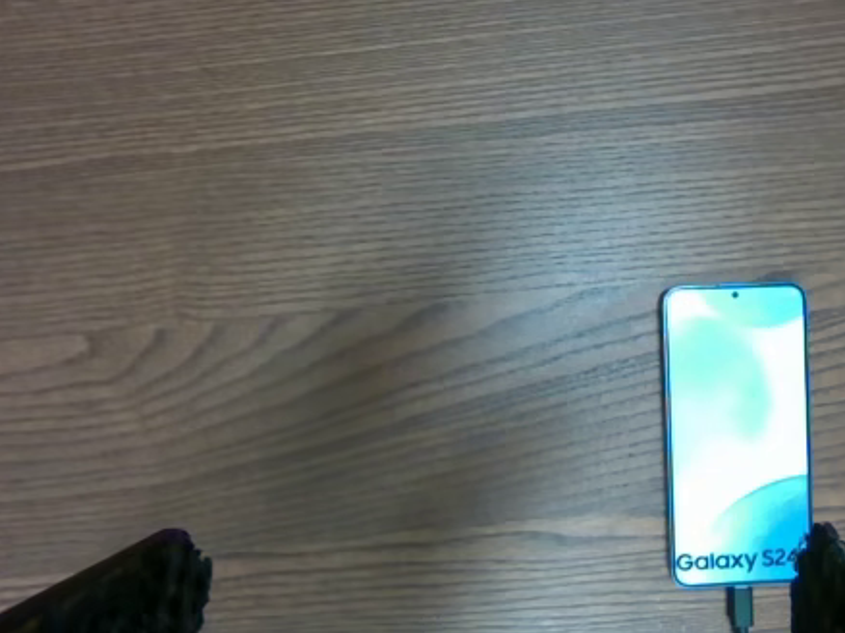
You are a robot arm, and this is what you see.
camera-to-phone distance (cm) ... 32.5
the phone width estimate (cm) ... 7.4
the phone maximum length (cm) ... 15.7
